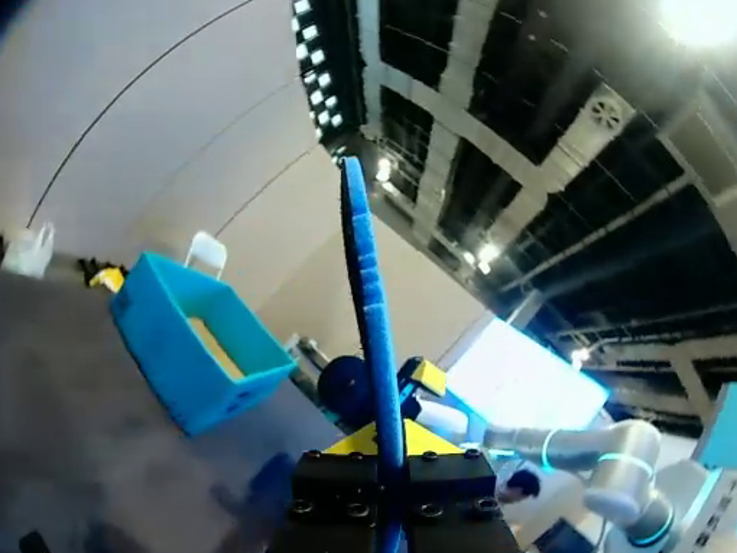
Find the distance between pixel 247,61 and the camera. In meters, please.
approximately 1.322 m
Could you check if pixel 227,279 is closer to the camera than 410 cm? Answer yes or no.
yes
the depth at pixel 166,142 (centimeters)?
approximately 133.8 cm
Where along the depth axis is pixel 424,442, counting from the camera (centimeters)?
approximately 8.3 cm
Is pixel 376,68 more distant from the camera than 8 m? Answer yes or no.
no
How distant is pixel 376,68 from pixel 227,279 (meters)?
approximately 4.744 m
